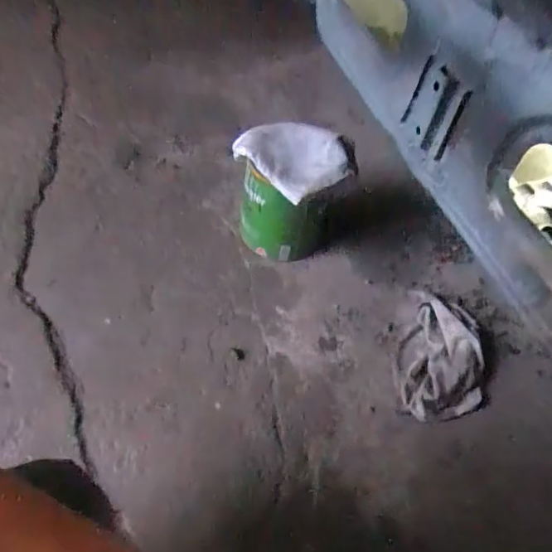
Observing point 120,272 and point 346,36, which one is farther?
point 120,272

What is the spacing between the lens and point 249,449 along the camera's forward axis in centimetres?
69.9

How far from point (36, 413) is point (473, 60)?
0.73 m

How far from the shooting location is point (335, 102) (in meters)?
1.24

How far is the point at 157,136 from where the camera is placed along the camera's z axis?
105.4 cm

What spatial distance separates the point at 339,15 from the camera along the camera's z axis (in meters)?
0.74

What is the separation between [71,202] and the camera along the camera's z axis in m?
0.96

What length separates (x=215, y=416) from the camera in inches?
28.57

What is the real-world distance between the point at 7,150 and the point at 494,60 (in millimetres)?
1000

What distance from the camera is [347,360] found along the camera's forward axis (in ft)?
2.62

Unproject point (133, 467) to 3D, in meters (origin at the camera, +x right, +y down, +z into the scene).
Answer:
(-0.205, 0.276, 0.682)

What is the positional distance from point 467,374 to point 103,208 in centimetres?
75.4

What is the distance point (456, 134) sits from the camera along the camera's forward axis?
48.7cm

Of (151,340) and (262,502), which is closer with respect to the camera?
(262,502)

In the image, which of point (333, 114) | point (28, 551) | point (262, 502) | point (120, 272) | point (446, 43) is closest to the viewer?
point (28, 551)

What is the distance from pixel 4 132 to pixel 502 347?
1.14m

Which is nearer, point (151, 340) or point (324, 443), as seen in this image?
point (324, 443)

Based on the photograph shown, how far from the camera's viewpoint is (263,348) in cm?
79.1

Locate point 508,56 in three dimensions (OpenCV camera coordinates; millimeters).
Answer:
(206, -194, 418)

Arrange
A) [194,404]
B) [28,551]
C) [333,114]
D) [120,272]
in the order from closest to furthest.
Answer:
[28,551]
[194,404]
[120,272]
[333,114]

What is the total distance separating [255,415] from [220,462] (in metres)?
0.09

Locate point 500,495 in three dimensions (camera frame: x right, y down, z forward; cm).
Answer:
(32.9, 32.2, 69.4)

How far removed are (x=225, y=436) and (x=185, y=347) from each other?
162 millimetres
